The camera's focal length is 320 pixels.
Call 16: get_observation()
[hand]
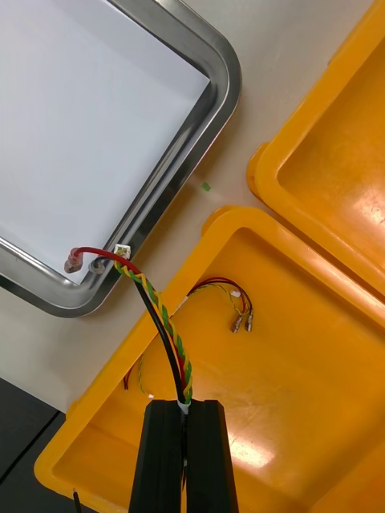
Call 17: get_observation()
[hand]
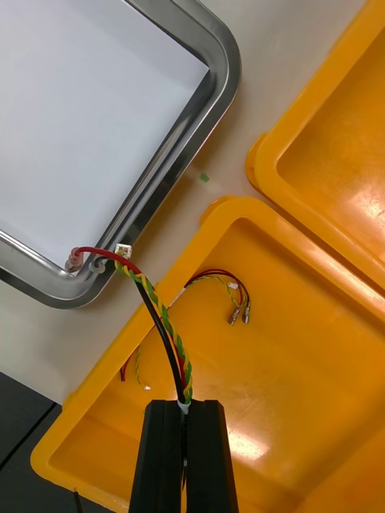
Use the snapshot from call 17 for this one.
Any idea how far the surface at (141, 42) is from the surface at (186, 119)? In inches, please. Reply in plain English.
In the real scene, the surface at (141, 42) and the surface at (186, 119) are separated by 2.6 inches, point to point.
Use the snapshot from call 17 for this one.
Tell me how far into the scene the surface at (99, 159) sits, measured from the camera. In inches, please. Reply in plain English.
From where the picture was taken, the surface at (99, 159) is about 10.4 inches away.
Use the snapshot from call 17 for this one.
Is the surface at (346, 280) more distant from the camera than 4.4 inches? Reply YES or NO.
YES
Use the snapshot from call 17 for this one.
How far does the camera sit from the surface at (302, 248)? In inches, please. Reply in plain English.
The range from the camera to the surface at (302, 248) is 8.9 inches.
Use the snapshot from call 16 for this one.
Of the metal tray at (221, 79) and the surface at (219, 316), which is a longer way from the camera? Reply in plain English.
Seen from the camera, of the metal tray at (221, 79) and the surface at (219, 316) the further one is the surface at (219, 316).
